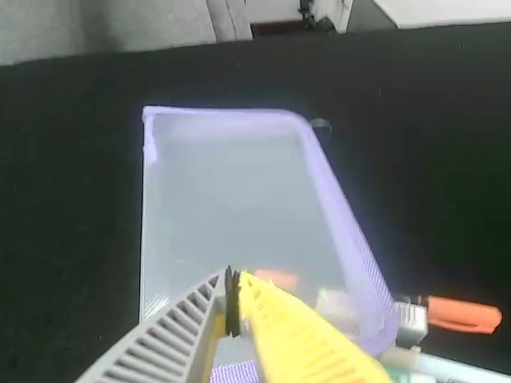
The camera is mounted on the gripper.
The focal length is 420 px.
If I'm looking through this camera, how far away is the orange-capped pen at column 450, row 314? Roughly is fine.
~23 centimetres

